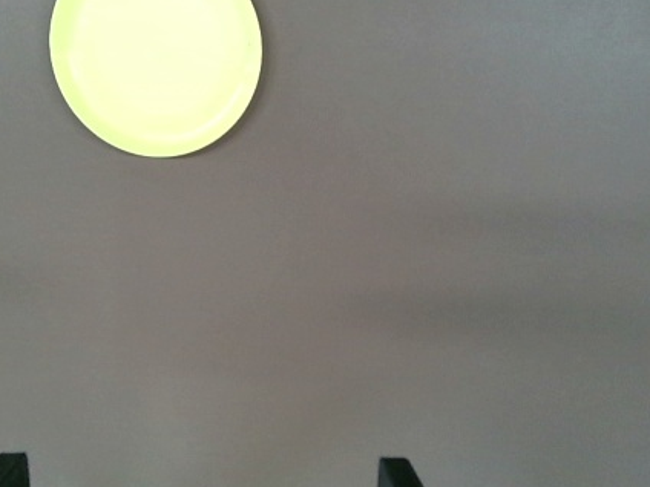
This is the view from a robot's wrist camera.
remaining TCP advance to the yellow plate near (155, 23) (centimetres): 38.3
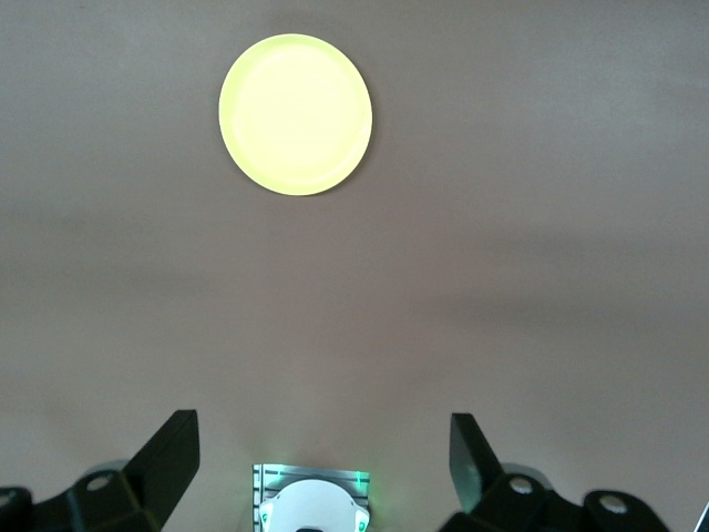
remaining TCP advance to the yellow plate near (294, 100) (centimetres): 38.5
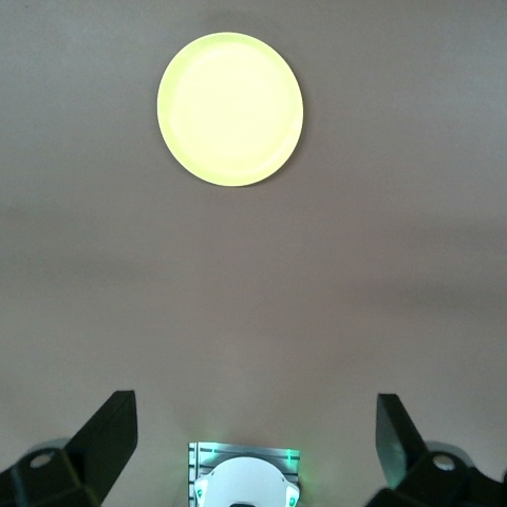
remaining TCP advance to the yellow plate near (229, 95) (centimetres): 38.5
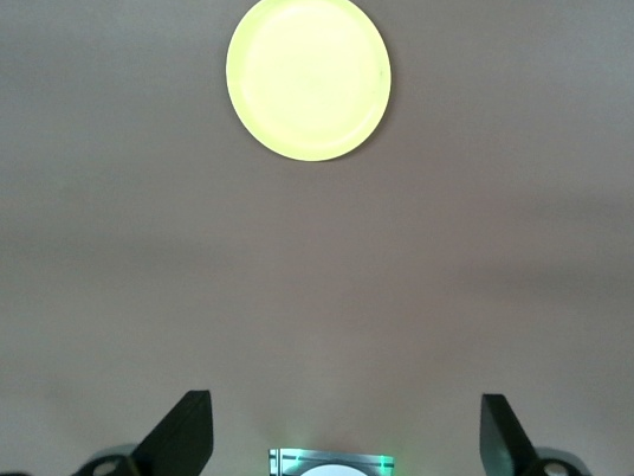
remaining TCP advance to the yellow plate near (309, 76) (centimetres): 38.5
